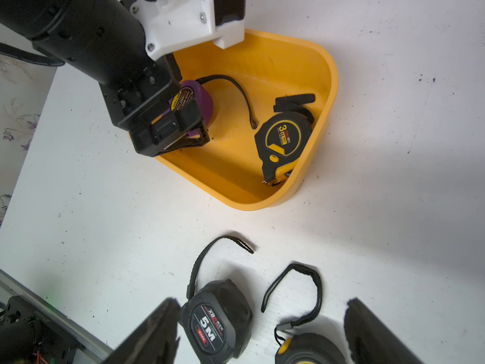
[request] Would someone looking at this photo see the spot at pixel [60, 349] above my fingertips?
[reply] no
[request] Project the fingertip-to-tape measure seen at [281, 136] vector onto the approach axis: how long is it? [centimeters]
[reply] 16.1 centimeters
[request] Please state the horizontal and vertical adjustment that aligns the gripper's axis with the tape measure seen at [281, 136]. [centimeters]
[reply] 2.4 centimeters to the right, 3.4 centimeters up
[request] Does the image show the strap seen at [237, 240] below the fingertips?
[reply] no
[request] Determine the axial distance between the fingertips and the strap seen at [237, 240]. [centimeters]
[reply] 13.1 centimeters
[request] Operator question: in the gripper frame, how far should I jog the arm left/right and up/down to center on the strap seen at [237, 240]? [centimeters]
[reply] 2.4 centimeters to the left, 7.1 centimeters down
